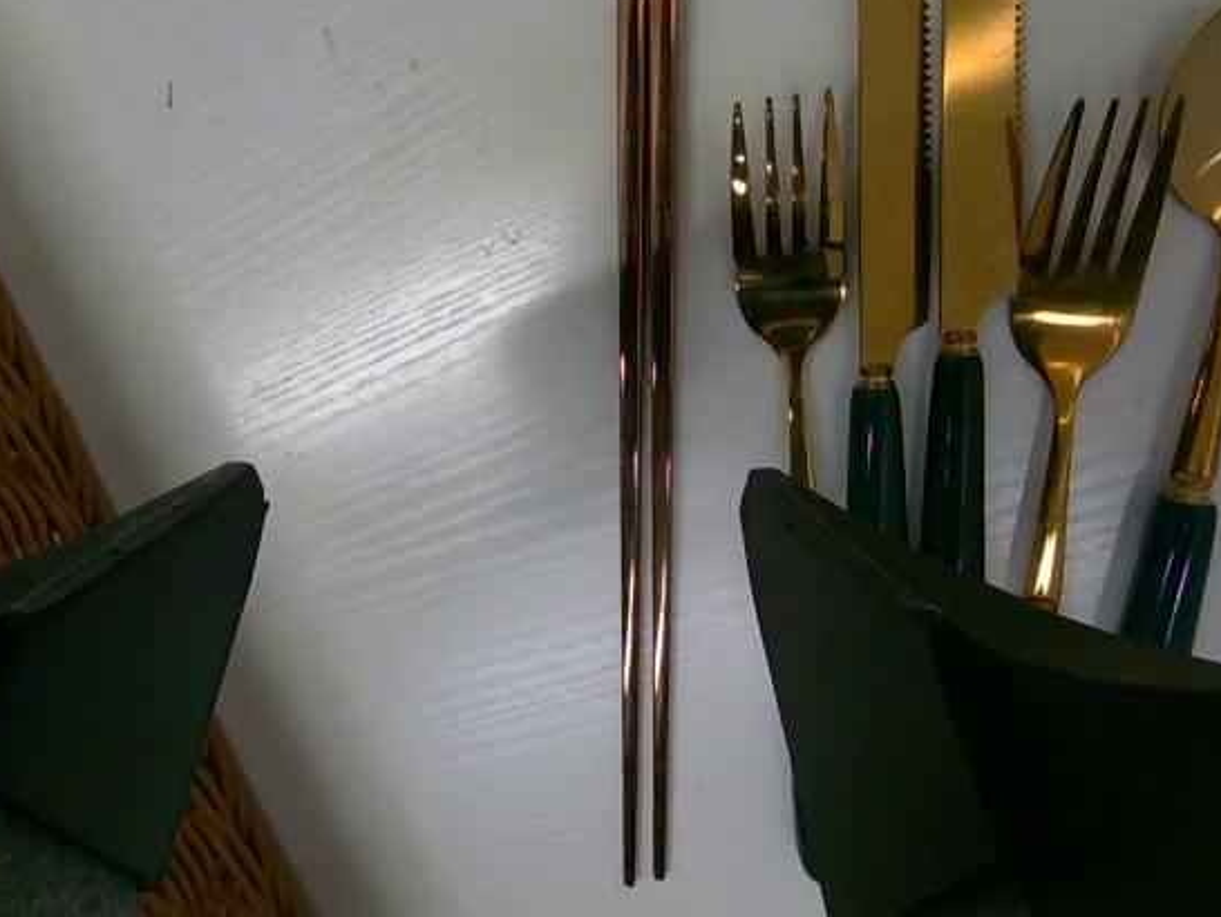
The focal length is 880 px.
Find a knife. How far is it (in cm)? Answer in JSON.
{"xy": [982, 128], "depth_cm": 17.9}
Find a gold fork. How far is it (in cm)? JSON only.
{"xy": [788, 289], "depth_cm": 19.5}
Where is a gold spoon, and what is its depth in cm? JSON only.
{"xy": [1175, 553], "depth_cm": 18.2}
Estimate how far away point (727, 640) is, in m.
0.22
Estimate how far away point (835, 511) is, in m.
0.12
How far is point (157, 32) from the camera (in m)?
0.22
